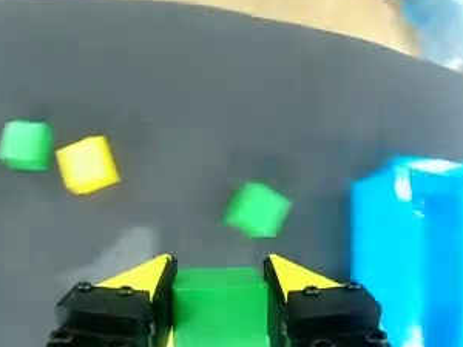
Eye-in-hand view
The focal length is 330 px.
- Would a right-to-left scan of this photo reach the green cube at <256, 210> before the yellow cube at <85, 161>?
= yes
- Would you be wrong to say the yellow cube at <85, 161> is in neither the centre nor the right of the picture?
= no
